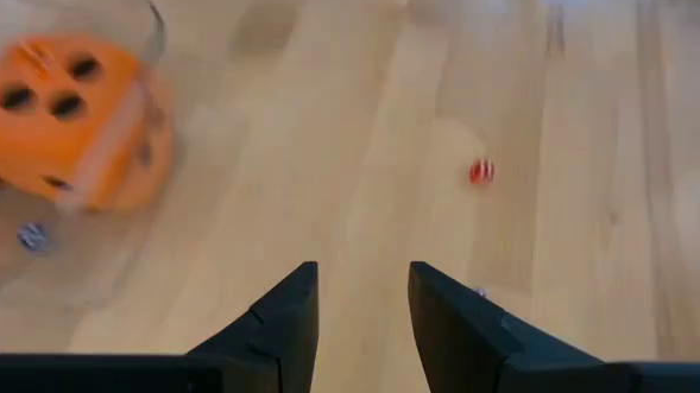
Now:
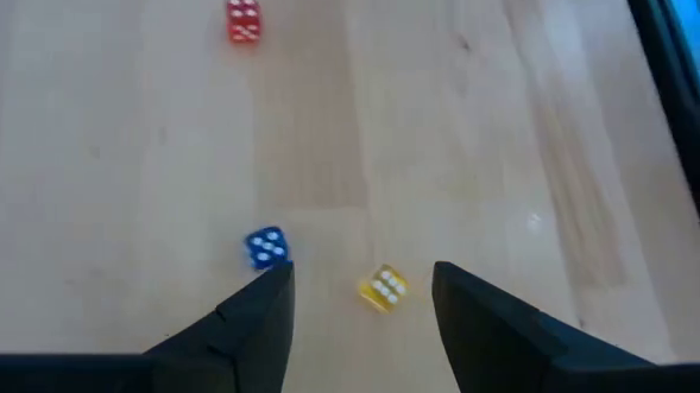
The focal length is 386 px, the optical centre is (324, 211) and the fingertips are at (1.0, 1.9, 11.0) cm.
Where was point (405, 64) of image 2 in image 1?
[569, 220]
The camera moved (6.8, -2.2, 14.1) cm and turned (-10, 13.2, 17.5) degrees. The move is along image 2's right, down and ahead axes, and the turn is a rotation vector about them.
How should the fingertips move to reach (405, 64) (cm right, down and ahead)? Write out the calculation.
Same point in image 1: (569, 220)
Lens distortion: too large to triangulate
Depth ≈ 20.2 cm
Right of the camera = (x - centre x) * depth / focal length = (405 - 324) * 20.2 / 386 = 4.2 cm
Down from the camera = (y - centre y) * depth / focal length = (64 - 211) * 20.2 / 386 = -7.7 cm
Offset = (right, down, depth) - fingertips = (4.2, -7.7, 20.2) - (1.0, 1.9, 11.0) = (3.2, -9.6, 9.2) cm
Would the fingertips close on that exact spot? no
